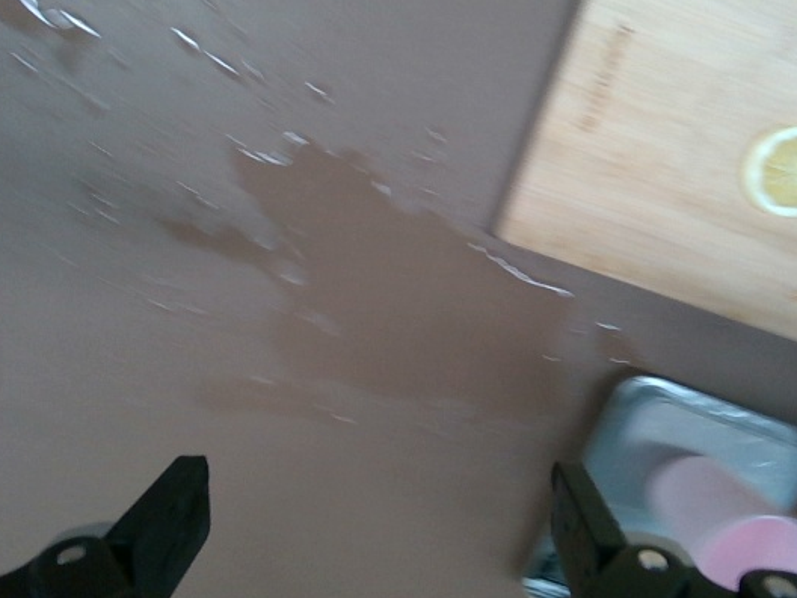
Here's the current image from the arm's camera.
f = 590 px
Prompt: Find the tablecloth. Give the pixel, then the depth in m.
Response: Can't see any tablecloth

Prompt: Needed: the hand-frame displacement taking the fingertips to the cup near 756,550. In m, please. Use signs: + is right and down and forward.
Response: 0.203, 0.110, 0.157

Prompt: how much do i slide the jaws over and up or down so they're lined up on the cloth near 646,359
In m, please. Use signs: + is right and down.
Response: Not in view

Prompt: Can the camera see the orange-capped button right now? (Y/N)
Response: N

